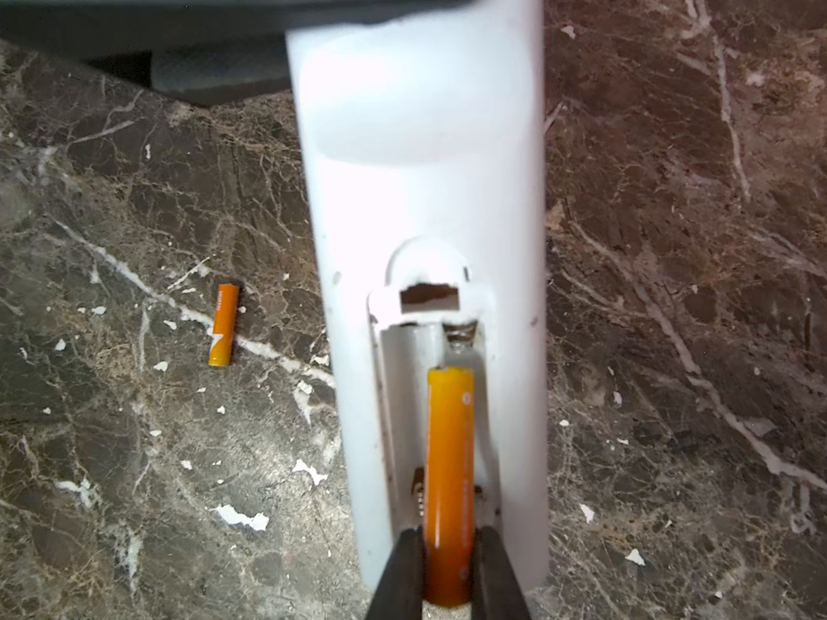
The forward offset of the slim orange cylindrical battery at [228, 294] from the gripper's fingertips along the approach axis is 6.3 inches.
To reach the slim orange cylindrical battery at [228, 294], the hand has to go left.
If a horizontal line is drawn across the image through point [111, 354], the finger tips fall below it.
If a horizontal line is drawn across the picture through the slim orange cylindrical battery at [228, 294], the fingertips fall below it.
